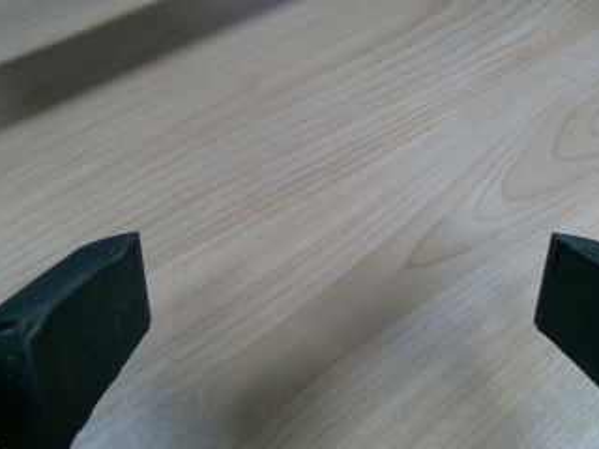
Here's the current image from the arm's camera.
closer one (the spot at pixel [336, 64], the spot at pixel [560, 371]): The spot at pixel [560, 371].
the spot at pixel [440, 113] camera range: 23.6 cm.
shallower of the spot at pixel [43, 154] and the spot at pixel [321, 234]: The spot at pixel [321, 234].
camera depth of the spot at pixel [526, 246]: 17.6 cm.
